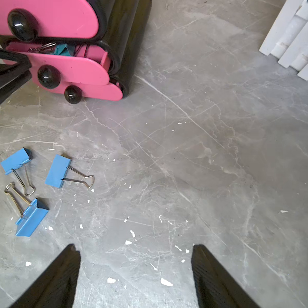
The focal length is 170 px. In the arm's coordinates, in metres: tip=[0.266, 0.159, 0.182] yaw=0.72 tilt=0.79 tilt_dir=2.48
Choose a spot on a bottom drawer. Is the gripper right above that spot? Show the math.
Bottom drawer: pixel (94, 92)
Spot straight below the gripper: (154, 229)
Gap right in the picture: about -0.101 m
Gap up in the picture: about 0.216 m
Picture right, in the arm's axes = (cos(yaw), sin(yaw)) = (cos(0.72), sin(0.72)) = (0.752, 0.659)
Picture up, in the arm's axes = (-sin(yaw), cos(yaw)) = (-0.659, 0.752)
Move = gap right * picture right + gap up * picture up = -0.101 * (0.752, 0.659) + 0.216 * (-0.659, 0.752) = (-0.218, 0.096) m
New position = tip + move = (0.266, 0.159) + (-0.218, 0.096) = (0.048, 0.255) m
Distance to move = sqrt((-0.218)^2 + 0.096^2) = 0.238 m
Lined up (within 0.02 m)? 0.238 >= 0.02, so no
